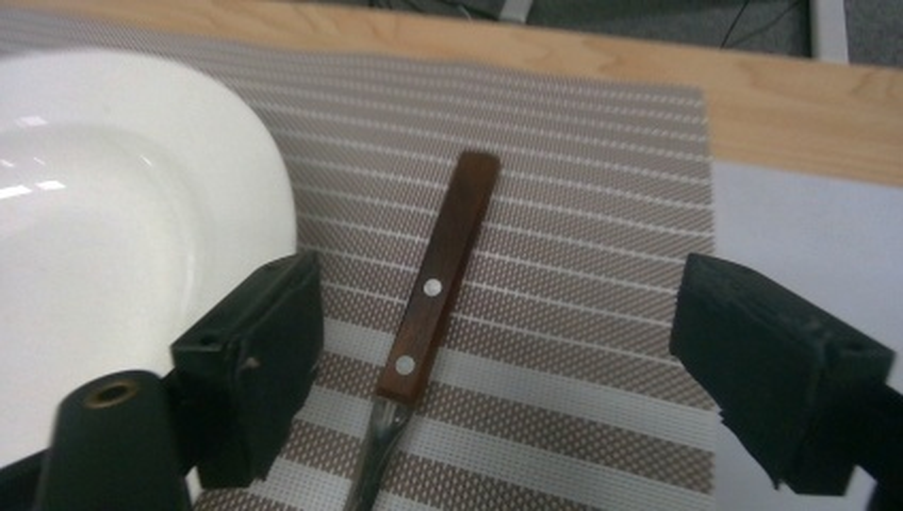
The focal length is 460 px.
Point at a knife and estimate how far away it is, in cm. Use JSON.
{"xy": [403, 380], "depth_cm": 14.1}
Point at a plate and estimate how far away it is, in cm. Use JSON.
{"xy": [148, 207], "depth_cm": 17.0}
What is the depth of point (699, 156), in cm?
18.6
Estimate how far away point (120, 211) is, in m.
0.17
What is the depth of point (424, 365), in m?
0.14
